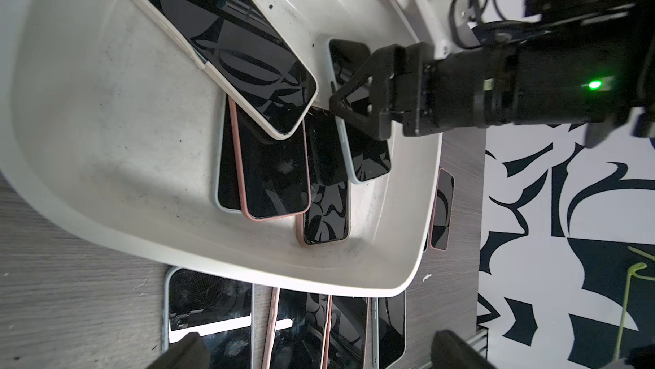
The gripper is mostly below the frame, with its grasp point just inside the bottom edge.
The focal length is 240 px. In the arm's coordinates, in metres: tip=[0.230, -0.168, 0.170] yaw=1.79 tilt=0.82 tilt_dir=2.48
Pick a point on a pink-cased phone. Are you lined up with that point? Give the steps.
Pink-cased phone: pixel (232, 104)
Where the gripper would land if lowered straight down: (203, 275)
Error right in the picture ≈ 0.017 m
Error up in the picture ≈ 0.138 m
Picture right, in the arm's axes = (cos(yaw), sin(yaw)) = (cos(1.79), sin(1.79)) = (-0.217, 0.976)
Picture up, in the arm's axes = (-sin(yaw), cos(yaw)) = (-0.976, -0.217)
Move = error right × picture right + error up × picture up = 0.017 × (-0.217, 0.976) + 0.138 × (-0.976, -0.217) = (-0.138, -0.013) m
Goal = tip + move = (0.230, -0.168) + (-0.138, -0.013) = (0.092, -0.181) m
Distance to move = √((-0.138)² + (-0.013)²) = 0.139 m
Lined up (within 0.02 m)? 0.139 ≥ 0.02, so no
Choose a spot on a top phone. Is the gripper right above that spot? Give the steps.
Top phone: pixel (235, 44)
Where the gripper would land if lowered straight down: (203, 275)
Error right in the picture ≈ 0.013 m
Error up in the picture ≈ 0.177 m
Picture right, in the arm's axes = (cos(yaw), sin(yaw)) = (cos(1.79), sin(1.79)) = (-0.217, 0.976)
Picture up, in the arm's axes = (-sin(yaw), cos(yaw)) = (-0.976, -0.217)
Move = error right × picture right + error up × picture up = 0.013 × (-0.217, 0.976) + 0.177 × (-0.976, -0.217) = (-0.176, -0.026) m
Goal = tip + move = (0.230, -0.168) + (-0.176, -0.026) = (0.054, -0.194) m
Distance to move = √((-0.176)² + (-0.026)²) = 0.178 m
Lined up (within 0.02 m)? 0.178 ≥ 0.02, so no
